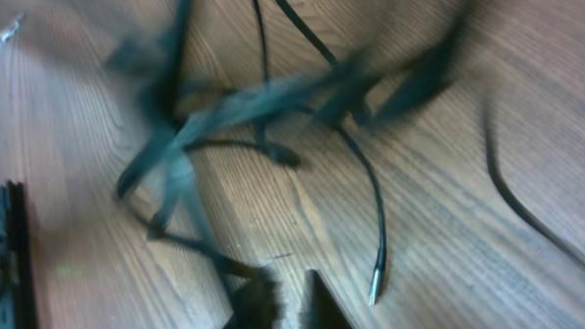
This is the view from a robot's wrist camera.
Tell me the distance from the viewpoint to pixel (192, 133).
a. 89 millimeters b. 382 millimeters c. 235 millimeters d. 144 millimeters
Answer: b.
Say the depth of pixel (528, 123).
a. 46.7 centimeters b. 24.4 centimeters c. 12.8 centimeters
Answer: b.
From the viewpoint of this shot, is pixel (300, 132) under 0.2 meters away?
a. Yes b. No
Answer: b.
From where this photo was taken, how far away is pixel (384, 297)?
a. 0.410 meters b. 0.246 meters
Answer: b.
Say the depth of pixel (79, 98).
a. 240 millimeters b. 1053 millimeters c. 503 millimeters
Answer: c.
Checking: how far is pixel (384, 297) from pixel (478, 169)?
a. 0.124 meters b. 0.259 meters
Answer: a.
